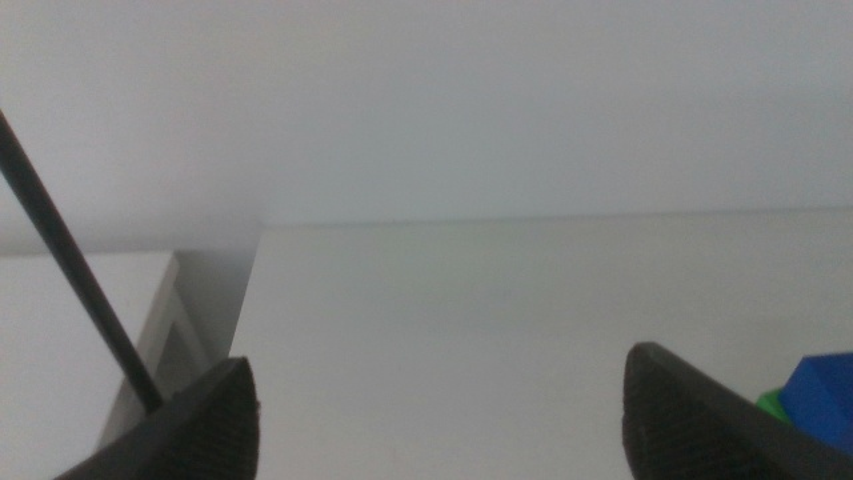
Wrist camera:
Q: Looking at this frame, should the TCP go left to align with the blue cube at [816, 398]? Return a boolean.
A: false
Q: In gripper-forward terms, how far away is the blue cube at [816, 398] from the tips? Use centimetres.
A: That'd be 25.1 cm.
